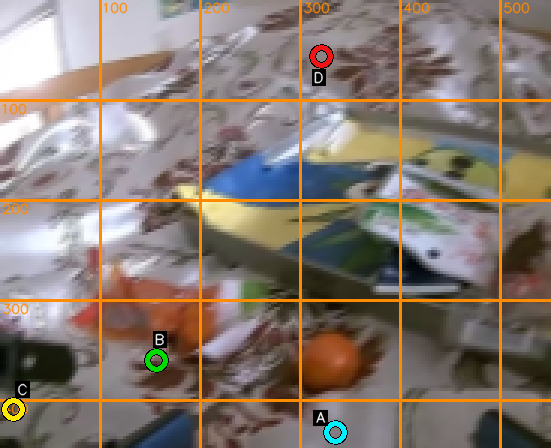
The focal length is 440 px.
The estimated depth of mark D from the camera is 59.8cm.
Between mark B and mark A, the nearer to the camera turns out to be mark A.
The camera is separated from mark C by 21.2cm.
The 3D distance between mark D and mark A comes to 53.5cm.
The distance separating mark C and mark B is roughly 9.8cm.
